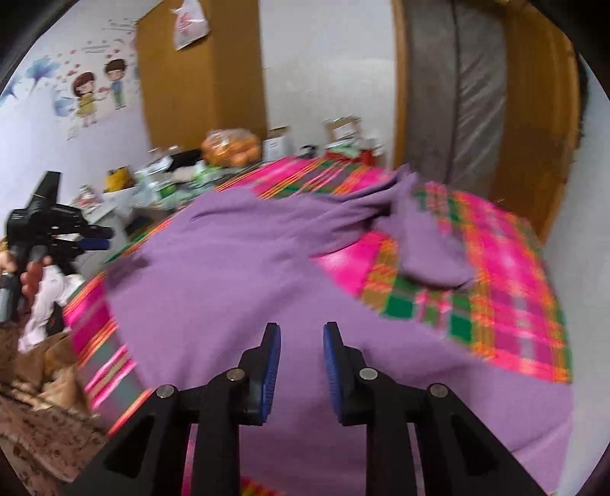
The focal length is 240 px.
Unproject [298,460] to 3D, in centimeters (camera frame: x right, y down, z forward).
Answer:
(-0.3, 14.1, 12.7)

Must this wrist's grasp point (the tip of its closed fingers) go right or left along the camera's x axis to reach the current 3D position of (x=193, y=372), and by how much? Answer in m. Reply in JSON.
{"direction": "left", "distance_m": 0.101}

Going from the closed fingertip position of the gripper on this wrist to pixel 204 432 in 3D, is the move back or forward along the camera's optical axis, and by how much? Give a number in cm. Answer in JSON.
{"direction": "back", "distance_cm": 8.1}

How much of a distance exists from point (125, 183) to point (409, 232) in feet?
5.414

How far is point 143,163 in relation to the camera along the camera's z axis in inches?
56.14

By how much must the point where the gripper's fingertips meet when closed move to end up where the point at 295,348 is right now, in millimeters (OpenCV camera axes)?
(-8, 36, 71)

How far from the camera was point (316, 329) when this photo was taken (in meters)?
0.212

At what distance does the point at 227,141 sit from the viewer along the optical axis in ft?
3.257

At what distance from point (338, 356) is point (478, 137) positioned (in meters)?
1.953

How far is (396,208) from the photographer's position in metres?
0.299

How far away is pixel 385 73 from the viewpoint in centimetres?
101.9

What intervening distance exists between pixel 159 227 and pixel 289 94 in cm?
150.4

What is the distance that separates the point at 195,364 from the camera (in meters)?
0.189

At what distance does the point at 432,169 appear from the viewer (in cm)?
152.7

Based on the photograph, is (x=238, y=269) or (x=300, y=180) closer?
(x=238, y=269)

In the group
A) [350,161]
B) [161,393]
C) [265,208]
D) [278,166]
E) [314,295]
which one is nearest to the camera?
[161,393]

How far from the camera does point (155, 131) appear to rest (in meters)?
1.294

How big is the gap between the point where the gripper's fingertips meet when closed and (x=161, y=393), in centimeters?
8.5

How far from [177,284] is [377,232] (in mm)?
299

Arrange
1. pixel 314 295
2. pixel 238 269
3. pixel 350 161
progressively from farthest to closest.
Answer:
pixel 350 161, pixel 238 269, pixel 314 295

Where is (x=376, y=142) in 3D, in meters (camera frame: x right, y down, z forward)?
(0.466, -0.777, 1.275)

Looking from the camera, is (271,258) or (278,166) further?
(278,166)

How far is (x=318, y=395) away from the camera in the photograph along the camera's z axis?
16.8 centimetres

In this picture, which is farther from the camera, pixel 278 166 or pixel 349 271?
pixel 278 166

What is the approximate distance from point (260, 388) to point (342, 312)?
0.534 ft

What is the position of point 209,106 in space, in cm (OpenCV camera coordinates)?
(-54.3, -93.2, 105.3)

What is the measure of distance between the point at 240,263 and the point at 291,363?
0.151 metres
